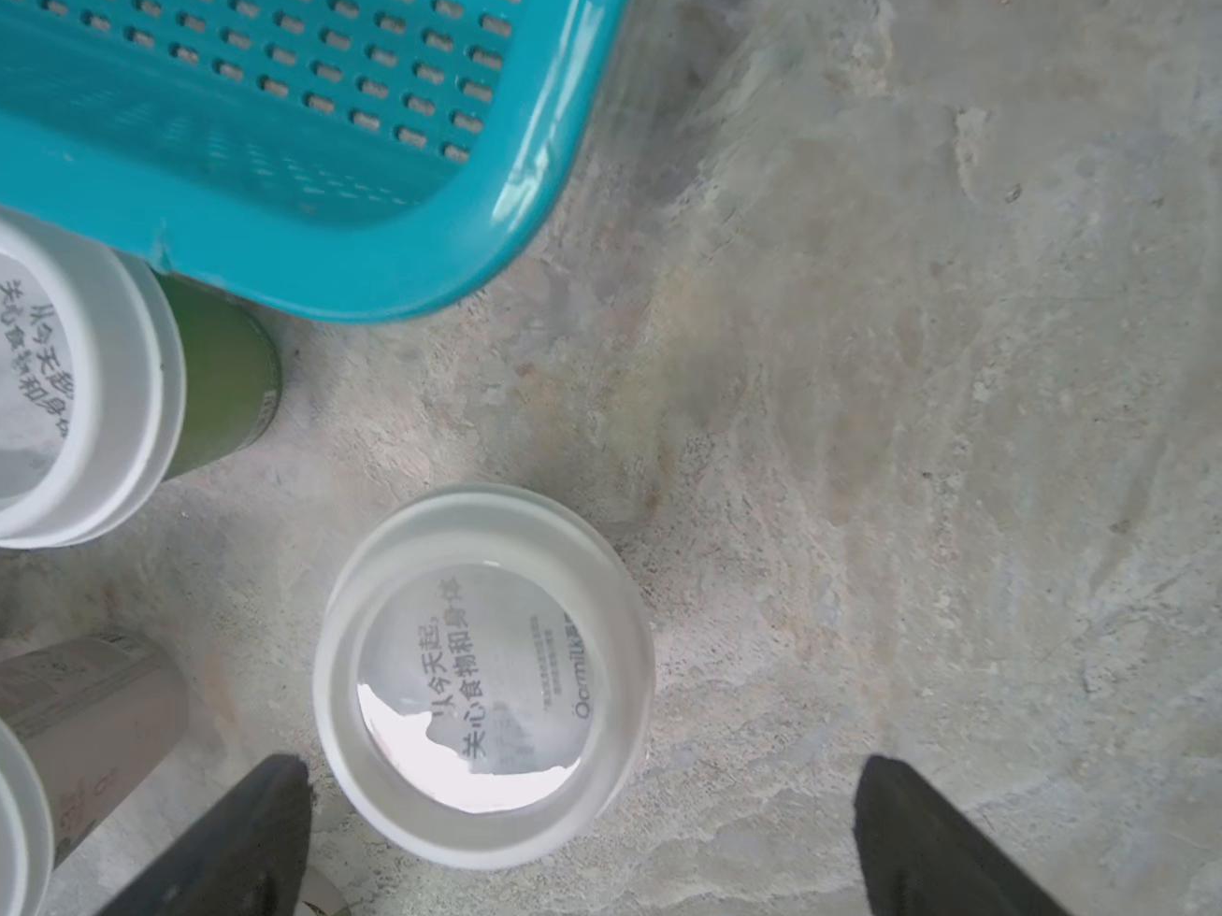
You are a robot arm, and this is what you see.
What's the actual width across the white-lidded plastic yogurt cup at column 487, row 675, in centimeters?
~7.9 centimeters
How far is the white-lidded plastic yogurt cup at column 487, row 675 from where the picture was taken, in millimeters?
~147 millimeters
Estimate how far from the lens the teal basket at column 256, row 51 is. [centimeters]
~19.6 centimeters
